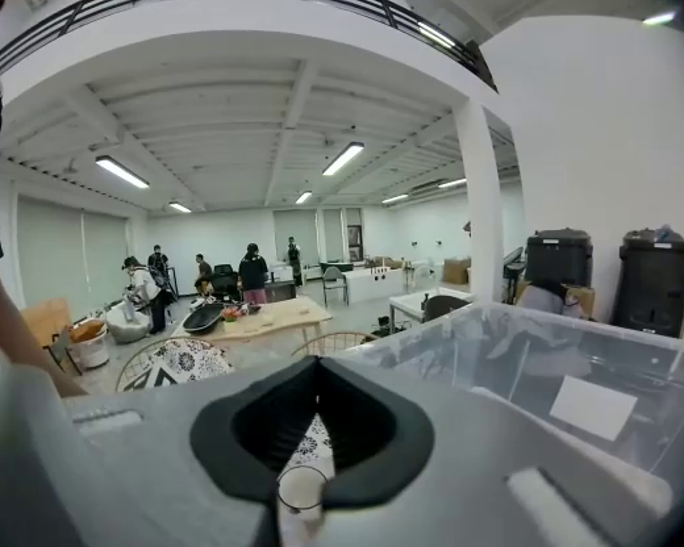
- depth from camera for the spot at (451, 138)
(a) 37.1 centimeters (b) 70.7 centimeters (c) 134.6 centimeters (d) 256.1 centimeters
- d
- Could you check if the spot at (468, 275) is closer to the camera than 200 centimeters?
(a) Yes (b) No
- b
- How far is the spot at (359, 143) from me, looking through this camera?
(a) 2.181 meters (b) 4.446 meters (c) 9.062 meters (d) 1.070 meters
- a
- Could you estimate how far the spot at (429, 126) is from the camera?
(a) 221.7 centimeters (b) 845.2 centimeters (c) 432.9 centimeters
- a
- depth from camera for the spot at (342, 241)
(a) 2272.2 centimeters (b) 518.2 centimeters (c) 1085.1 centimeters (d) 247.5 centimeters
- b
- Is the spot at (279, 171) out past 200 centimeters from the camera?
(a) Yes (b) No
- a
